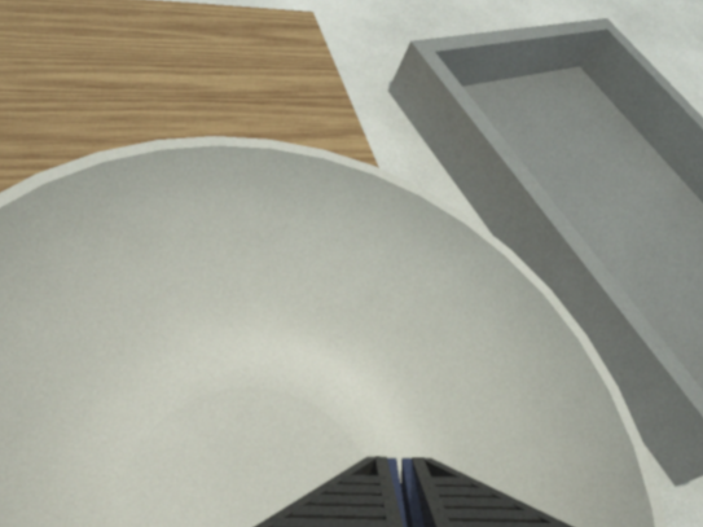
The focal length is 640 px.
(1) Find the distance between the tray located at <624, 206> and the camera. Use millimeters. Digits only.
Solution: 263
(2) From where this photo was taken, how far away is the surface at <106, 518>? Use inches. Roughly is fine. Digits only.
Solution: 5
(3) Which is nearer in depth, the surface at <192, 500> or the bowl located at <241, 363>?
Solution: surface at <192, 500>
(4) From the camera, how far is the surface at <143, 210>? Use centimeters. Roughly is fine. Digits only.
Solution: 15
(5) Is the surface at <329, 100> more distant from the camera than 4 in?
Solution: yep
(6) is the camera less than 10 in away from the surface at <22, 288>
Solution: yep
